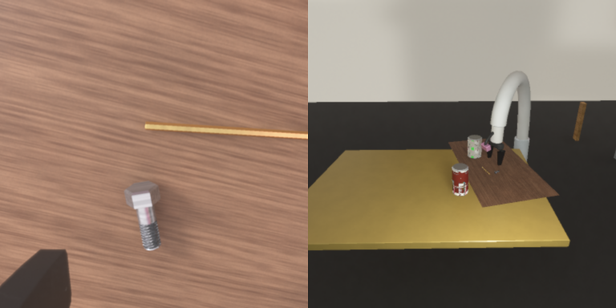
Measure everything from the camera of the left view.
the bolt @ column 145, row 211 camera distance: 13.7 cm
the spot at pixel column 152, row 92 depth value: 13.4 cm
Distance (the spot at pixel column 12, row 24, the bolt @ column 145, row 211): 8.8 cm
